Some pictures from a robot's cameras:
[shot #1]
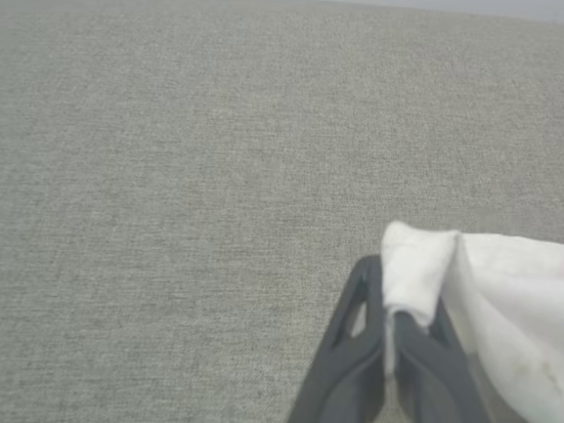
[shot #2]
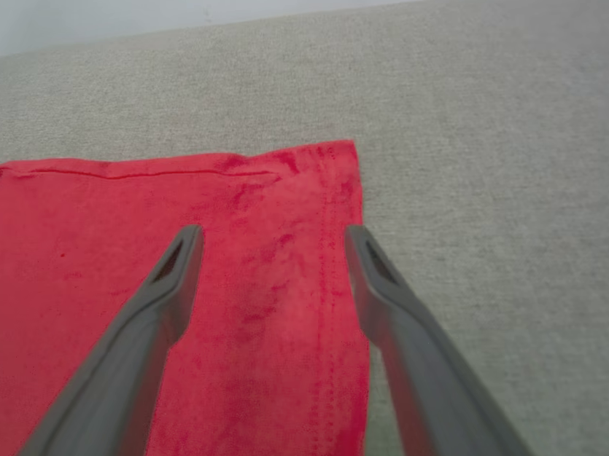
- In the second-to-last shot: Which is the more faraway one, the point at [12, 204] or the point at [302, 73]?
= point at [302, 73]
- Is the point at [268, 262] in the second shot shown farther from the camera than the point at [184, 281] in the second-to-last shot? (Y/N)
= N.
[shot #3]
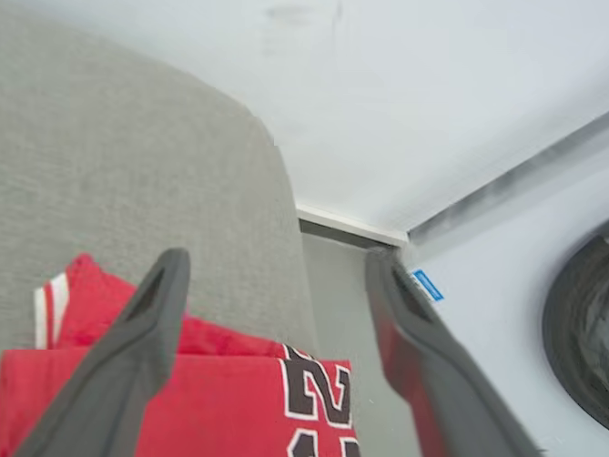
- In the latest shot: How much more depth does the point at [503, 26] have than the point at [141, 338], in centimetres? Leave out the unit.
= 44.0
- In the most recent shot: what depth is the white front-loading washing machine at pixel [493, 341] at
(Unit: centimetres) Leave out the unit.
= 77.6
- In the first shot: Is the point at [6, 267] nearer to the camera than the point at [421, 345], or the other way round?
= point at [421, 345]
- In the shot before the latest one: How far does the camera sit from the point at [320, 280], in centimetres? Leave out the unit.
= 14.7
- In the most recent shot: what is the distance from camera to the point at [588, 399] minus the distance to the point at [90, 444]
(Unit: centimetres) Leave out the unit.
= 66.8
